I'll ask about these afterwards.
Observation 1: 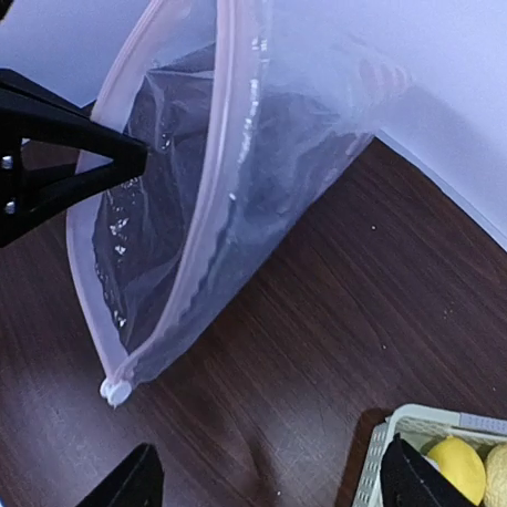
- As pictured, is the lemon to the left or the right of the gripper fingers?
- Right.
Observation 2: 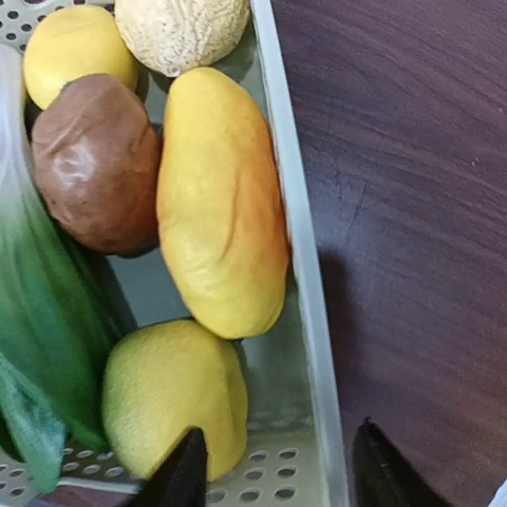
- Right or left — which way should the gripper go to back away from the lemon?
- Right.
